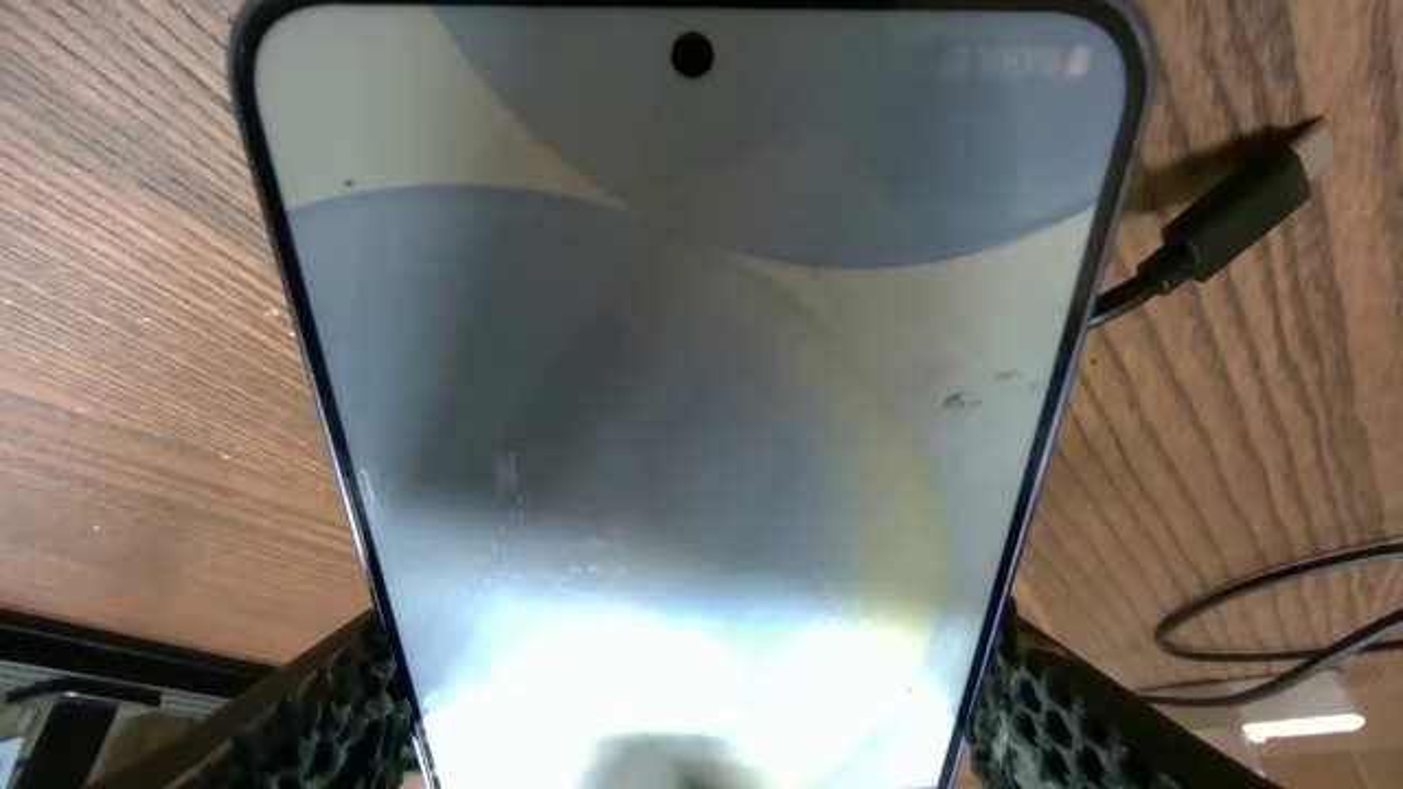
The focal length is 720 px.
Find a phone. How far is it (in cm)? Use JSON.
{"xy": [693, 242], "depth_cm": 6.4}
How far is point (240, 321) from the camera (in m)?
0.148
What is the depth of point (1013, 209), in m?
0.062
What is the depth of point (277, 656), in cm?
36.0
